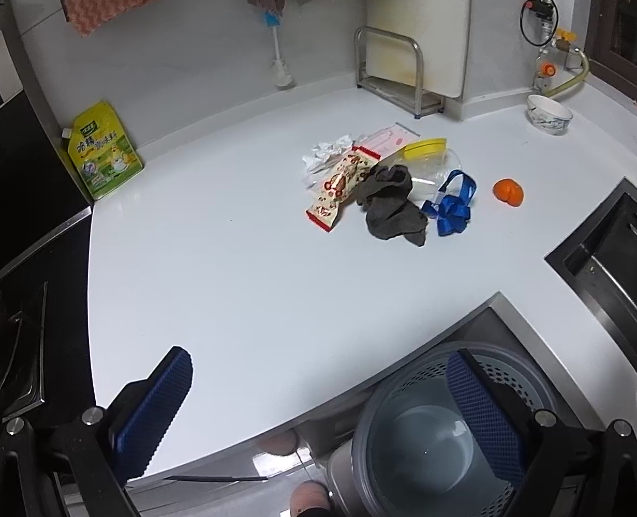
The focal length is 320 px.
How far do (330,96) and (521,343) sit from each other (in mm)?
638

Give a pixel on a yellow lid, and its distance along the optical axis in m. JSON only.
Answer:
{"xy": [425, 146], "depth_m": 0.415}

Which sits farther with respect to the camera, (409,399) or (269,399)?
(409,399)

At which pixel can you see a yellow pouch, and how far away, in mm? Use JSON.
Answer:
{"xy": [103, 153], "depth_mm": 497}

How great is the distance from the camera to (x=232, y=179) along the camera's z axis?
0.497m

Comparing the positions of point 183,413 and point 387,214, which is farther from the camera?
point 387,214

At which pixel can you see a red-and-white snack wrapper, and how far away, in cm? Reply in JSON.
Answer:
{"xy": [339, 187], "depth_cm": 38.8}

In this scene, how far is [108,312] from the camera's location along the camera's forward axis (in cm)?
35.6

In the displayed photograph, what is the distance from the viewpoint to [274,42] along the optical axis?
1.772 ft

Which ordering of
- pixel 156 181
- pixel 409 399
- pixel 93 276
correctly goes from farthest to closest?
pixel 156 181, pixel 409 399, pixel 93 276

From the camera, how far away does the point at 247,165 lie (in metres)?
0.518

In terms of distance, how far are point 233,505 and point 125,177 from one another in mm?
1018

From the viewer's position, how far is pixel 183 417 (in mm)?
268

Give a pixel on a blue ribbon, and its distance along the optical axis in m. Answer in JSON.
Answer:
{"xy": [452, 211], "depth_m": 0.372}

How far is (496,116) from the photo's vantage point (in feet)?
1.911

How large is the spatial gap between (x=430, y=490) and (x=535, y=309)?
14.95 inches

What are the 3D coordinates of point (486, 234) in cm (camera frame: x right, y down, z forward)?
(22.1, -3.2, 37.6)

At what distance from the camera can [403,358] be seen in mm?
293

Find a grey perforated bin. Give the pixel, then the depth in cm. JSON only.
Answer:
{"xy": [444, 447], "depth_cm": 47.9}

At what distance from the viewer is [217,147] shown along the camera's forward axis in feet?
1.892

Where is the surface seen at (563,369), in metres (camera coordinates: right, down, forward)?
(0.268, 0.121, 0.254)

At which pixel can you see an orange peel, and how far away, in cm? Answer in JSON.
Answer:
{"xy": [509, 190], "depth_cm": 39.4}

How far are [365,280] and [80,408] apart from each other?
1.263ft
